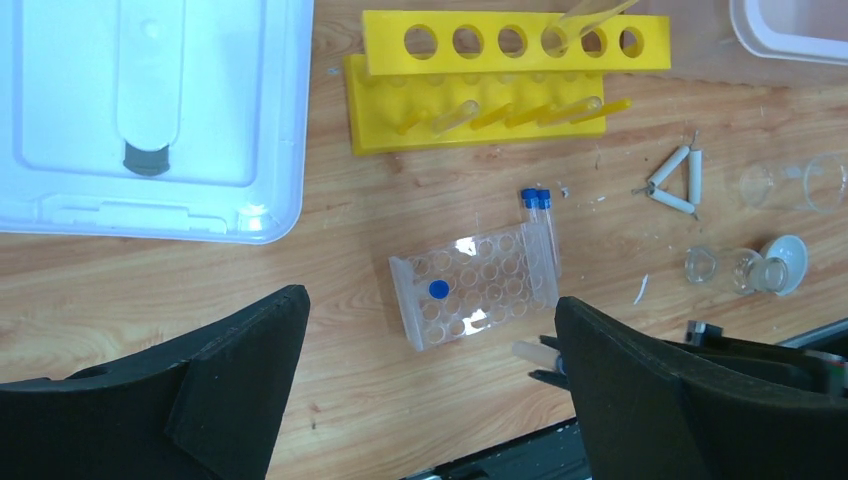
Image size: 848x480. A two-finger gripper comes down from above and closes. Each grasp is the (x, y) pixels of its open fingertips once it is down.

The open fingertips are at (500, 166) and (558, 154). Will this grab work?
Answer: No

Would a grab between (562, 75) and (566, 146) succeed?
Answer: Yes

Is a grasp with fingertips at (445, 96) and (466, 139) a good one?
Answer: Yes

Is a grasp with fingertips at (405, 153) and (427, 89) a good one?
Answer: No

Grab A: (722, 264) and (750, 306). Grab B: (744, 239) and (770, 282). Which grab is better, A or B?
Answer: B

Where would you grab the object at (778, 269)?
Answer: [[758, 297], [763, 245]]

